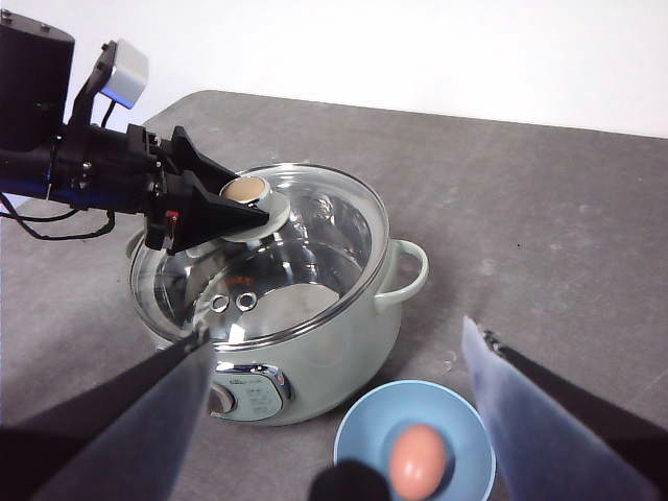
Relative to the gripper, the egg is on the right.
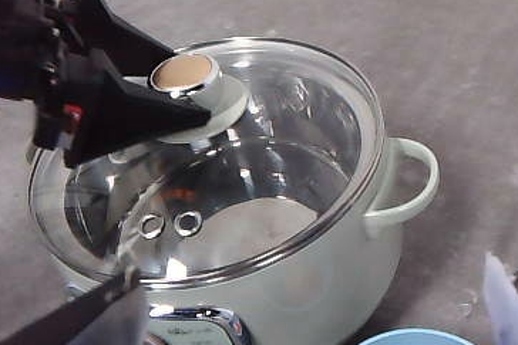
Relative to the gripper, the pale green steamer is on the right.
